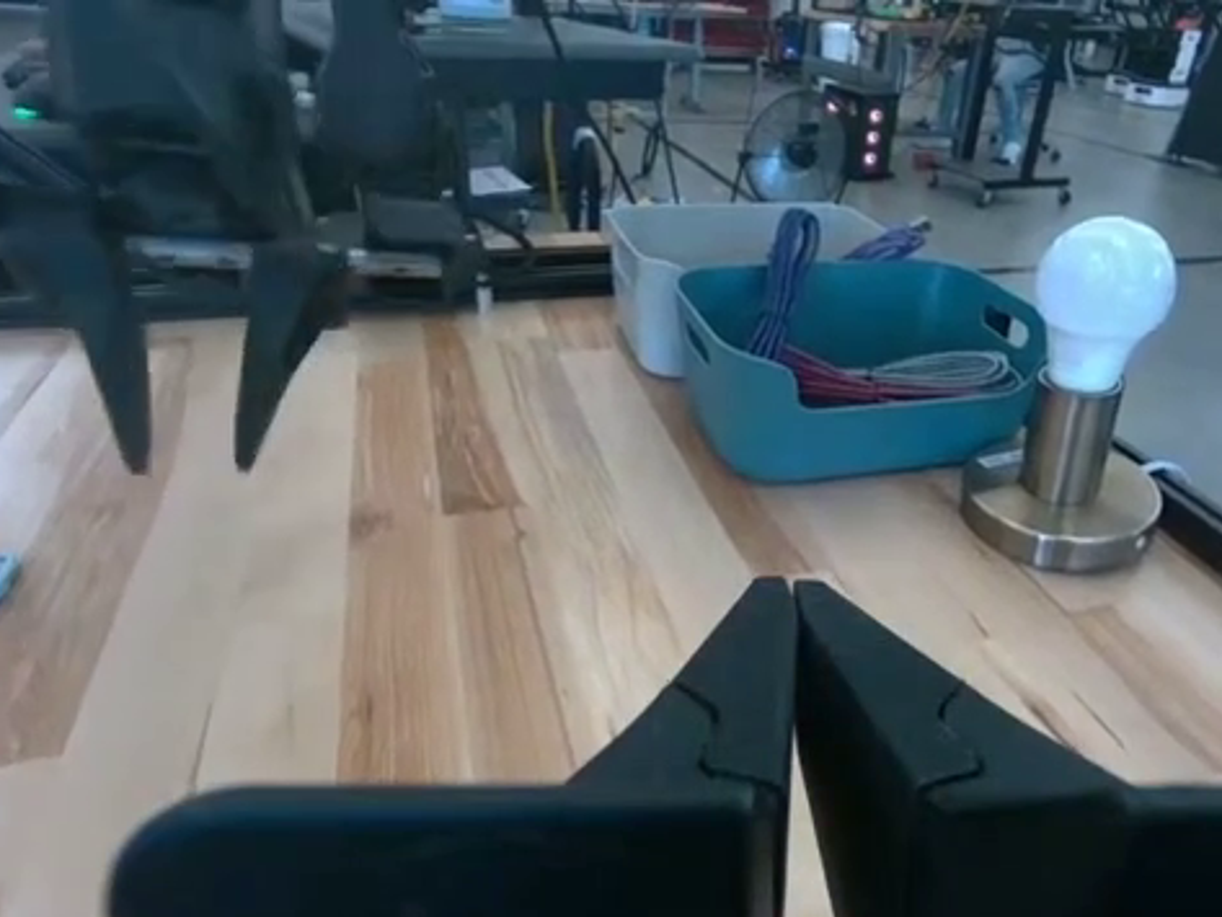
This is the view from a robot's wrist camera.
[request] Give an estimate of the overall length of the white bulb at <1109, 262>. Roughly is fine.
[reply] 76 millimeters
